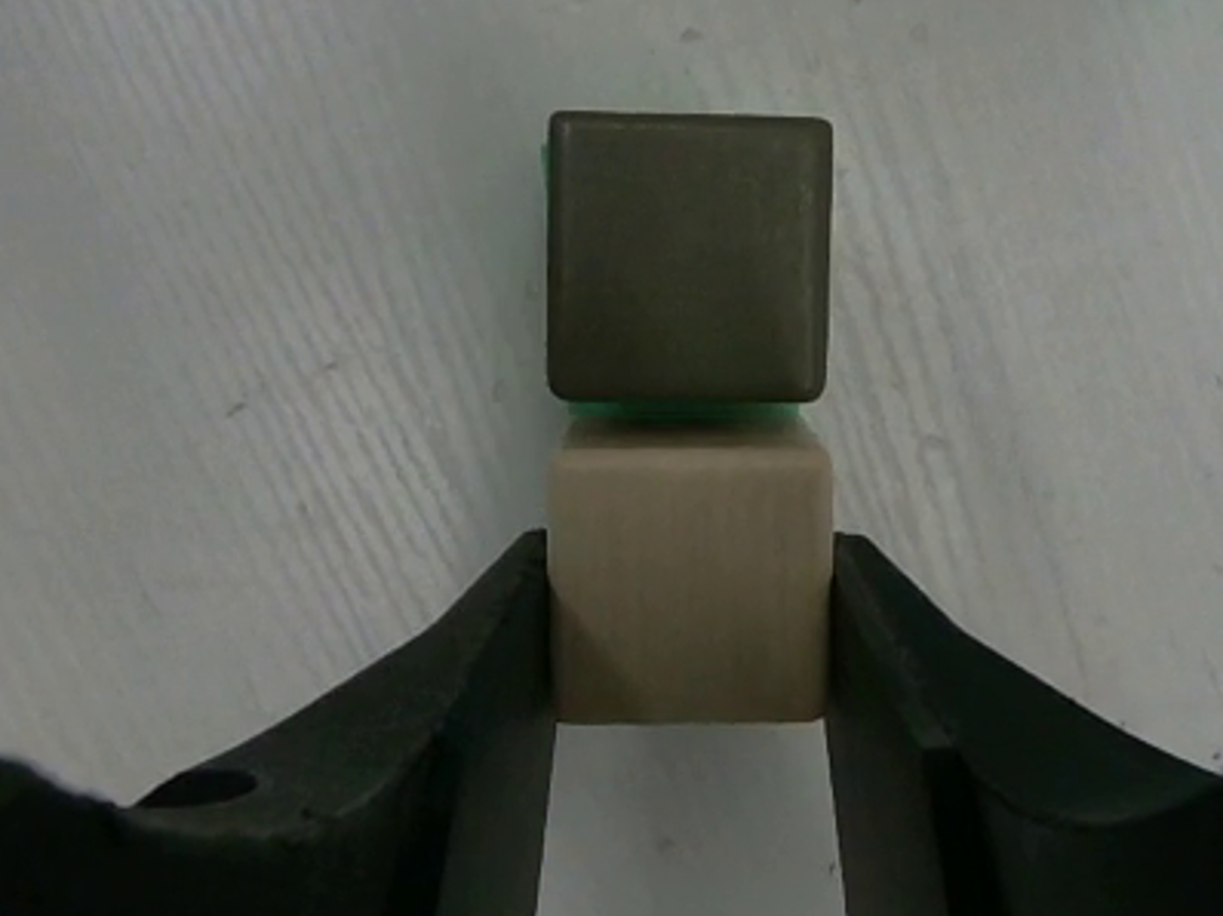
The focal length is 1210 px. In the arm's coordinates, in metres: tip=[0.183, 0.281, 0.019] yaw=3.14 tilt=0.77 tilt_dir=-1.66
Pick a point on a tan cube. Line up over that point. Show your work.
Tan cube: pixel (689, 533)
Where the gripper would land: (698, 530)
Offset right in the picture: about -0.003 m
Offset up in the picture: about 0.004 m
Picture right, in the arm's axes = (cos(yaw), sin(yaw)) = (cos(3.14), sin(3.14)) = (-1.000, 0.002)
Picture up, in the arm's axes = (-sin(yaw), cos(yaw)) = (-0.002, -1.000)
Move = offset right * picture right + offset up * picture up = -0.003 * (-1.000, 0.002) + 0.004 * (-0.002, -1.000) = (0.003, -0.004) m
Target = tip + move = (0.183, 0.281) + (0.003, -0.004) = (0.186, 0.277) m
Length of the move = sqrt(0.003^2 + (-0.004)^2) = 0.005 m
Already lined up (within 0.02 m)? 0.005 < 0.02, so yes
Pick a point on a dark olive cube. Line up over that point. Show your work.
Dark olive cube: pixel (689, 219)
Where the gripper would land: (698, 530)
Offset right in the picture: about -0.003 m
Offset up in the picture: about 0.037 m
Picture right, in the arm's axes = (cos(yaw), sin(yaw)) = (cos(3.14), sin(3.14)) = (-1.000, 0.002)
Picture up, in the arm's axes = (-sin(yaw), cos(yaw)) = (-0.002, -1.000)
Move = offset right * picture right + offset up * picture up = -0.003 * (-1.000, 0.002) + 0.037 * (-0.002, -1.000) = (0.003, -0.037) m
Target = tip + move = (0.183, 0.281) + (0.003, -0.037) = (0.186, 0.244) m
Length of the move = sqrt(0.003^2 + (-0.037)^2) = 0.037 m
Already lined up (within 0.02 m)? 0.037 >= 0.02, so no
